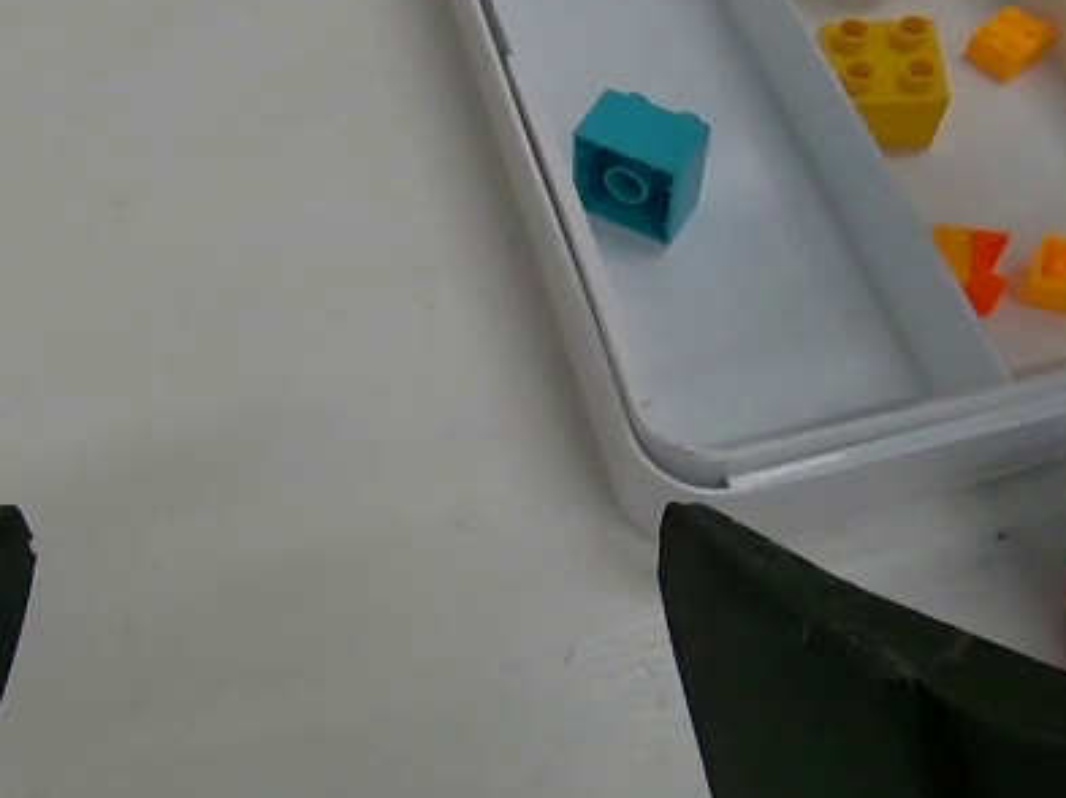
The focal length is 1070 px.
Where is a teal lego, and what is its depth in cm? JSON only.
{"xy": [636, 150], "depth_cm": 28.1}
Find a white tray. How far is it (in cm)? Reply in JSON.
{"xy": [793, 356], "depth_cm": 28.0}
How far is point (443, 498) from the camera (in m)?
0.287
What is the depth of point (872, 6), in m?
0.332
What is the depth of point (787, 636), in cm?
10.4
